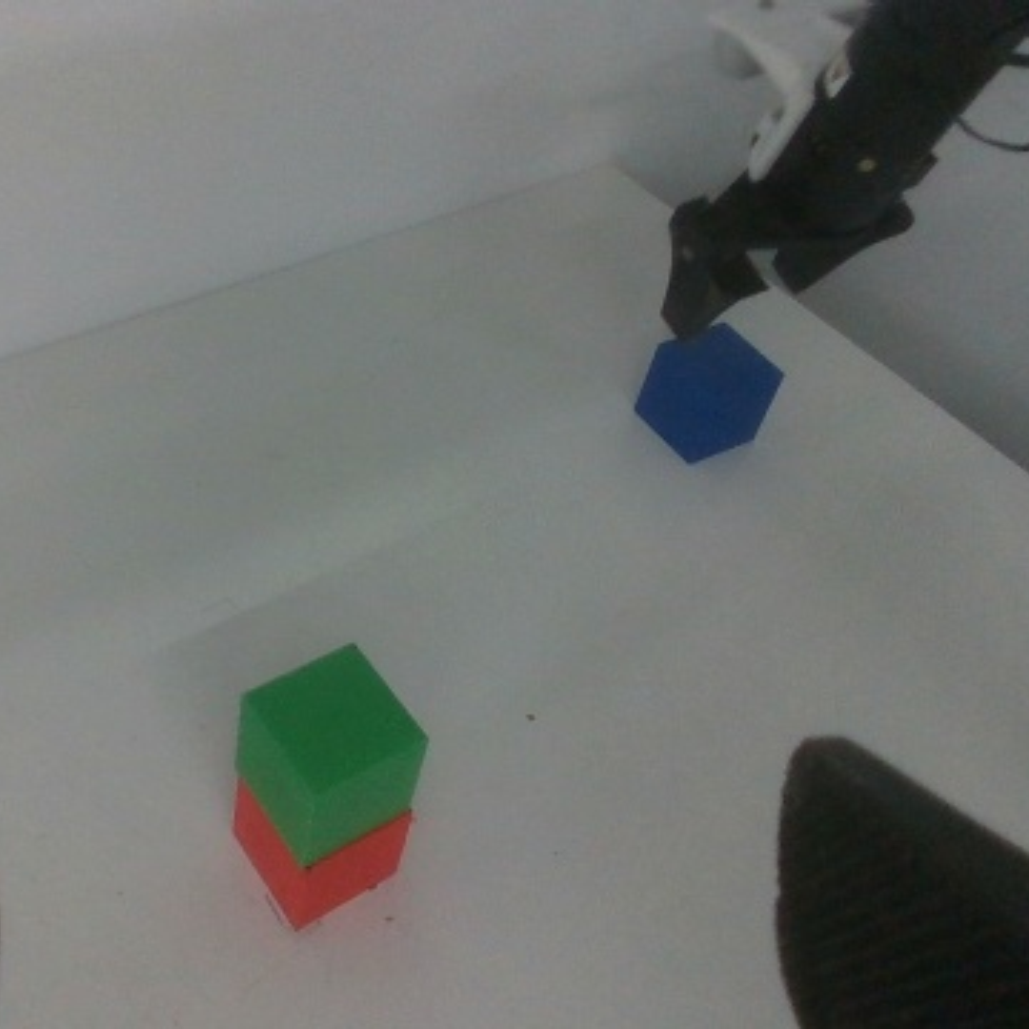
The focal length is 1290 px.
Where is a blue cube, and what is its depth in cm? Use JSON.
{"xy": [707, 393], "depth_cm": 68.6}
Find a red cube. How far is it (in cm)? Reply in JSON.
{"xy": [324, 873], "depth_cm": 48.6}
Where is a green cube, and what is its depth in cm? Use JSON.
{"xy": [335, 750], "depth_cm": 44.9}
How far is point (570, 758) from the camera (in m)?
0.57
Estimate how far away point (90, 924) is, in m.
0.51
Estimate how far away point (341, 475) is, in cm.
67.2
